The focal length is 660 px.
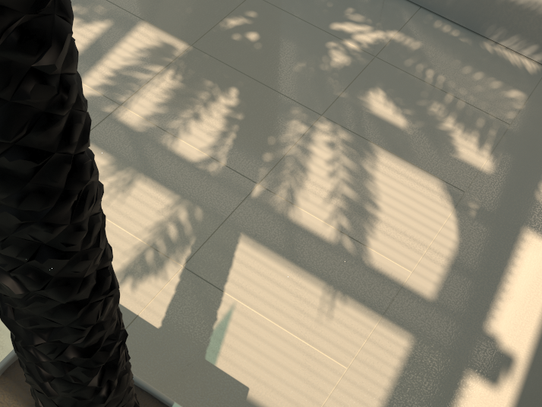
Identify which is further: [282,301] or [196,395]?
[282,301]

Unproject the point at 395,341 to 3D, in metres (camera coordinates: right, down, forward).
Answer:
(0.72, 0.79, 3.76)

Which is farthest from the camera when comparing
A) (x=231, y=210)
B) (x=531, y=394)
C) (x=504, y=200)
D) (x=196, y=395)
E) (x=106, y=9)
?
(x=106, y=9)

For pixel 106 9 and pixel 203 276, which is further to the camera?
pixel 106 9

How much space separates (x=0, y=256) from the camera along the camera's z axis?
1.18 m

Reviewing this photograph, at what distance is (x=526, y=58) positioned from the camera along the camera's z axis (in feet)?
18.4

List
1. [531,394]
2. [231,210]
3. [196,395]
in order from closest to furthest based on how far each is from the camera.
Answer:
[196,395] < [531,394] < [231,210]

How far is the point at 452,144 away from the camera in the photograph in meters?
4.88

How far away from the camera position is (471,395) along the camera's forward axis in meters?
3.59

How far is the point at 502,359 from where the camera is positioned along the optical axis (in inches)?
148

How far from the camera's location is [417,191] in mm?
4541

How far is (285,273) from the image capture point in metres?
3.97

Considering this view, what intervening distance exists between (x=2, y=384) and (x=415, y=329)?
7.53ft

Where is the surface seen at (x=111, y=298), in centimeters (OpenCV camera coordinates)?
(-35, 21, 143)

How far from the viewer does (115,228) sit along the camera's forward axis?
403 cm

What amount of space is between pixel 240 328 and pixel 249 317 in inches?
3.5

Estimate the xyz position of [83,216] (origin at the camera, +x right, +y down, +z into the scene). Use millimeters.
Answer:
(-334, 22, 1188)

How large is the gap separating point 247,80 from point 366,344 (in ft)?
7.36

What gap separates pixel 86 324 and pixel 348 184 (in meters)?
3.28

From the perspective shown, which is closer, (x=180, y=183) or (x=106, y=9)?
(x=180, y=183)

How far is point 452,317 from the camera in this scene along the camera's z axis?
392 cm

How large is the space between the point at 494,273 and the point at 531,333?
1.47ft

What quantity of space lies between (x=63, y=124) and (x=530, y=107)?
480cm
